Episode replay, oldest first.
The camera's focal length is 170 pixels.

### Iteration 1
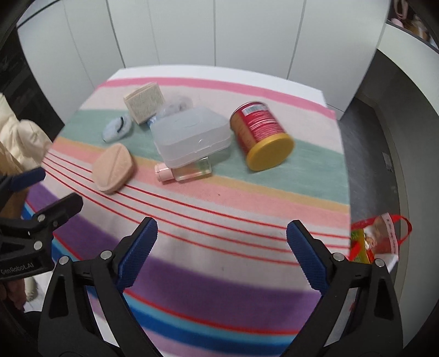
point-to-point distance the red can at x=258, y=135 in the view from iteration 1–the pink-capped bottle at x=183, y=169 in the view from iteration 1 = 0.083 m

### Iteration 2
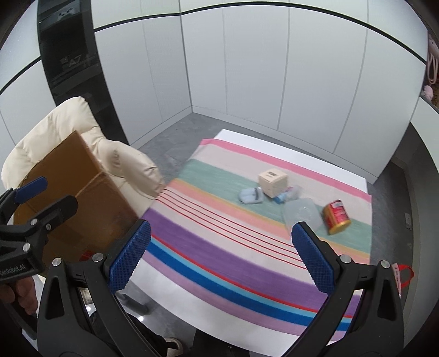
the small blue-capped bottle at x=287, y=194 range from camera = 0.369 m
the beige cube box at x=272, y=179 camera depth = 0.354 m

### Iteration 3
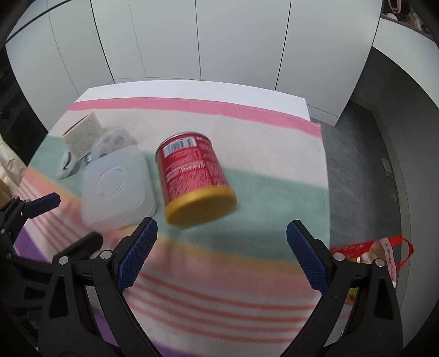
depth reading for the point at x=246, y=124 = 0.214 m
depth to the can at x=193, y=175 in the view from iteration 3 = 0.113 m

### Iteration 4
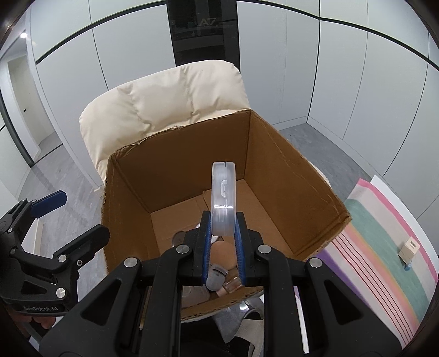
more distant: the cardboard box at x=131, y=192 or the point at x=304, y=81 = the point at x=304, y=81
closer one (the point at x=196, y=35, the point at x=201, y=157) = the point at x=201, y=157

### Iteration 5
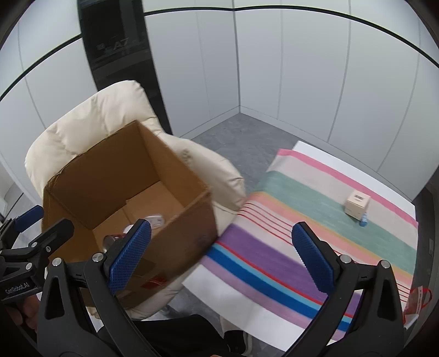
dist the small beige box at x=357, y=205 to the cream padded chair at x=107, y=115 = 0.753 m
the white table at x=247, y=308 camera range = 0.229 m
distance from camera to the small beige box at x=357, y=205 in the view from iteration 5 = 0.284 m
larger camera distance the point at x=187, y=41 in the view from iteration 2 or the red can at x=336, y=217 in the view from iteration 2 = the point at x=187, y=41 in the view from iteration 2
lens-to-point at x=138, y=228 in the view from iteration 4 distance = 0.298 m
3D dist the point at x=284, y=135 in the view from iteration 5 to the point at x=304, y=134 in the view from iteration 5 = 0.169 m
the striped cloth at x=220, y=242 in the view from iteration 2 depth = 0.326 m
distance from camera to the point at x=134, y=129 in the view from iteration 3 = 0.214 m
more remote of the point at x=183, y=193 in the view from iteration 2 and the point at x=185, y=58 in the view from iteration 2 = the point at x=185, y=58 in the view from iteration 2
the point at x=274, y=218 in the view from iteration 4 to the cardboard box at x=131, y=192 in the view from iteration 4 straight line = 0.331 m
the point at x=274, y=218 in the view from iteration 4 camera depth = 0.376 m
